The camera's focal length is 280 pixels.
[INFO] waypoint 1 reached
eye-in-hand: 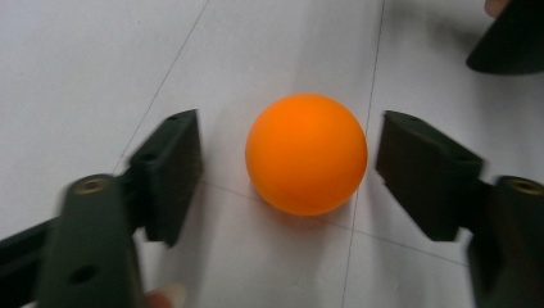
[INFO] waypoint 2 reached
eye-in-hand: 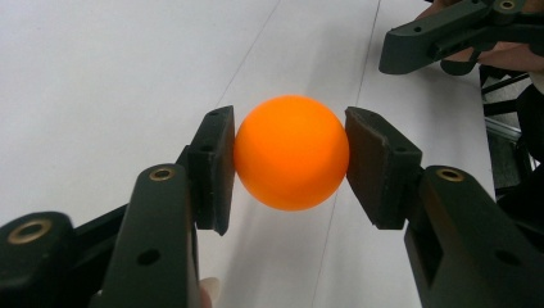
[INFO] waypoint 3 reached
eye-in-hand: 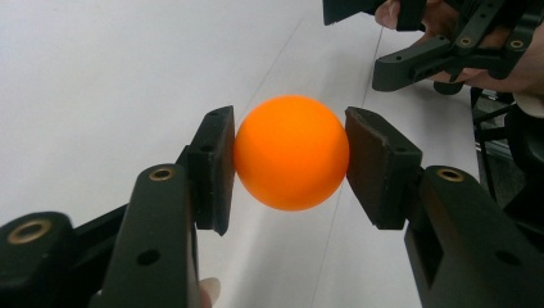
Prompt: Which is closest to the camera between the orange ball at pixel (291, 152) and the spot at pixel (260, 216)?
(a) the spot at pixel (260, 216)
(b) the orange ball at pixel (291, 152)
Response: (b) the orange ball at pixel (291, 152)

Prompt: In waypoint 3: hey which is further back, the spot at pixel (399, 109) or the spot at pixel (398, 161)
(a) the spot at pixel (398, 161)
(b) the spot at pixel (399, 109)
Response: (b) the spot at pixel (399, 109)

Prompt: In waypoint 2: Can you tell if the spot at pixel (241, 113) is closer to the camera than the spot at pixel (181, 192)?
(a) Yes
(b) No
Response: (b) No

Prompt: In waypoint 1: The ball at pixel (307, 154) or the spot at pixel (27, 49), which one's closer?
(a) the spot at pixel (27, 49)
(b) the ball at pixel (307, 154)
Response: (b) the ball at pixel (307, 154)

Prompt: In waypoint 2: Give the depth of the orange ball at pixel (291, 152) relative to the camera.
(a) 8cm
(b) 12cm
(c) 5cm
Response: (a) 8cm

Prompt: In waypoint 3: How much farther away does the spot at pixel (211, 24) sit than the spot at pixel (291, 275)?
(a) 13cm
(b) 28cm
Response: (a) 13cm

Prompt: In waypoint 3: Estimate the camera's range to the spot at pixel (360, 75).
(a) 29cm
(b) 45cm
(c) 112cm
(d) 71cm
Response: (a) 29cm

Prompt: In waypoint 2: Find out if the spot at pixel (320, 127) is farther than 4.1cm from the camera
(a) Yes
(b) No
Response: (a) Yes

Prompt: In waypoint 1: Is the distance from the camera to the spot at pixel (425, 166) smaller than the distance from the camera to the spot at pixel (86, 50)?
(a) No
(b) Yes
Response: (b) Yes

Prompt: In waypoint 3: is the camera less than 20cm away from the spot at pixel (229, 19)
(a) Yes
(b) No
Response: (b) No

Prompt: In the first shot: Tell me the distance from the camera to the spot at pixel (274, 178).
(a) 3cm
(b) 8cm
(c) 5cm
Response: (b) 8cm

